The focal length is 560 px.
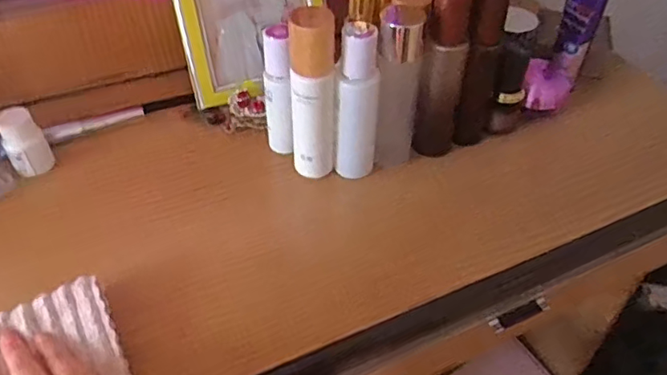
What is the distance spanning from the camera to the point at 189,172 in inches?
23.52

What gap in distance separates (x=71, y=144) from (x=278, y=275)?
26.7 cm

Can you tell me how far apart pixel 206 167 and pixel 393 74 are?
0.733 ft

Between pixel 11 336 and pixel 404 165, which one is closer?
pixel 11 336

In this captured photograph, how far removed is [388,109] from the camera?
550mm

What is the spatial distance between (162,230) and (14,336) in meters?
0.171

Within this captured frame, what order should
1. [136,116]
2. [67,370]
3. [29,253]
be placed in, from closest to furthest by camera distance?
[67,370], [29,253], [136,116]

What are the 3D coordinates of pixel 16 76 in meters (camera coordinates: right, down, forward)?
(-0.349, -0.123, 0.618)

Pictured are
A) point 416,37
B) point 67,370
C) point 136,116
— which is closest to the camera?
point 67,370

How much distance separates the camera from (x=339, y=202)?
0.586 metres

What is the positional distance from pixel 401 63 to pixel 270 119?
0.507ft

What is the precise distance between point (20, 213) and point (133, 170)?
0.377 ft

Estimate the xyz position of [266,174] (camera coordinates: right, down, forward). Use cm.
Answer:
(-7.1, -1.4, 59.3)

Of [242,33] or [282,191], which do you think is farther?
[242,33]

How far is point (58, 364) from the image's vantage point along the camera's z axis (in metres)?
0.411

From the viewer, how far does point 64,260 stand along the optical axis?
0.567 metres

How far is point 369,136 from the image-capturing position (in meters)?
0.564

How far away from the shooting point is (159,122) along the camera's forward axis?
63.3 cm

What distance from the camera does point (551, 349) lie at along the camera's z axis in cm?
101.6

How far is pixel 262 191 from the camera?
0.585 m

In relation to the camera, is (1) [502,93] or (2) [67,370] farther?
(1) [502,93]

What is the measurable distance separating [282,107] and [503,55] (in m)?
0.229

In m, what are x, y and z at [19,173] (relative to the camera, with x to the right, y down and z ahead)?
(-0.314, -0.015, 0.566)
